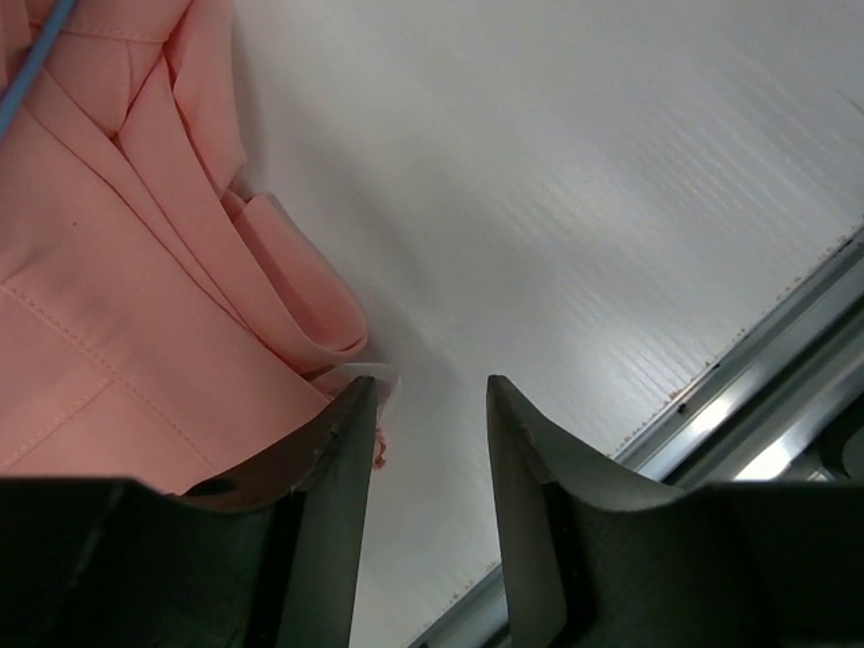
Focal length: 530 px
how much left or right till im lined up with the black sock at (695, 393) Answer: Black sock not found
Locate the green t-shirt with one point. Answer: No green t-shirt in view
